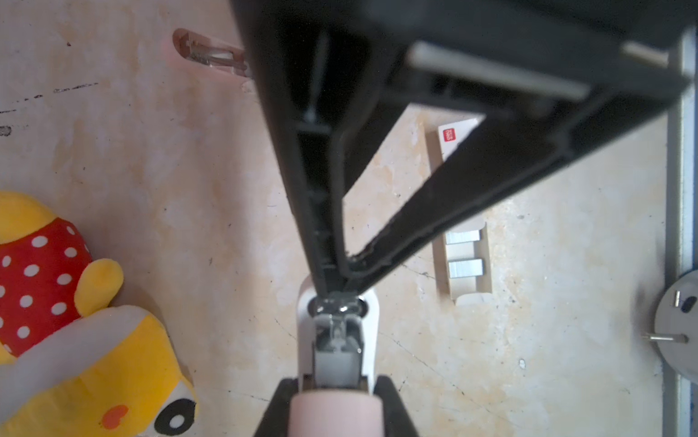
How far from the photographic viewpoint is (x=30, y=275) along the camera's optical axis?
206 millimetres

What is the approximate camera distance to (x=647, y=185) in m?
0.25

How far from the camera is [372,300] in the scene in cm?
10.3

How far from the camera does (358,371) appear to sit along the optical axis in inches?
3.29

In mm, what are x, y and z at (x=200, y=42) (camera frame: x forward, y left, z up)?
(200, 99, 109)

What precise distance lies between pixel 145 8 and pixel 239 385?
1.026ft

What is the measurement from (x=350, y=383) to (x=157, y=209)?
250 millimetres

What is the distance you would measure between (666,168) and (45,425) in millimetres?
471

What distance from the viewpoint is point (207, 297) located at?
26.2 cm

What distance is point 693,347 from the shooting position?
0.734 ft

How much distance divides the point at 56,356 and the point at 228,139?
0.611 ft

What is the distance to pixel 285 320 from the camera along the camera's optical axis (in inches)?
10.28

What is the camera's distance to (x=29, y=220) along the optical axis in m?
0.21

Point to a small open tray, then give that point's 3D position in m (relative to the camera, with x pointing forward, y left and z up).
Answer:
(470, 295), at (0.238, -0.091, -0.055)

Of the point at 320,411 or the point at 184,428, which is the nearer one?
the point at 320,411

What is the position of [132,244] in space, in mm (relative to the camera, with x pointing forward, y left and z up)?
(262, 192, -22)

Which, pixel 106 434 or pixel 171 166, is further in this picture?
pixel 171 166

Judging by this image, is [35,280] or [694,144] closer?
[35,280]
